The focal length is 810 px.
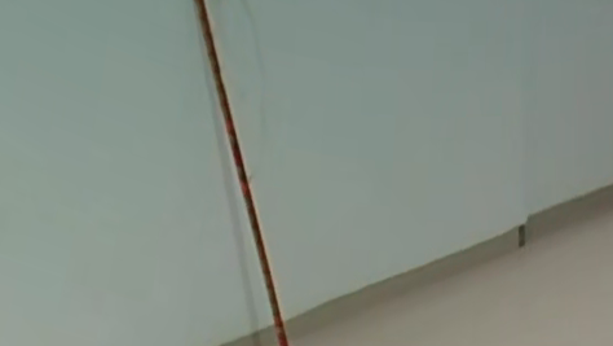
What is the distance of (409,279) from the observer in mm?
2540

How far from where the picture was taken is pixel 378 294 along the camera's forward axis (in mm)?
2466

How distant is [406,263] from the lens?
2610 mm

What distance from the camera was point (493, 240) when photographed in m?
2.650

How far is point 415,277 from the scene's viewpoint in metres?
2.550

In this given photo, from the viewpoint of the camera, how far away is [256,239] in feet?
6.951

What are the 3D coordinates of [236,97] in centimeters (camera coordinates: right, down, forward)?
(-15.4, -16.6, 184.6)

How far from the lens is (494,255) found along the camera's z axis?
2668 mm

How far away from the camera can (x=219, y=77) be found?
1.851m

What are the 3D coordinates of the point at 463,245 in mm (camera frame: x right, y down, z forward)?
(512, 237, 2612)

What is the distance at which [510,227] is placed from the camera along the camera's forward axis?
2696 millimetres
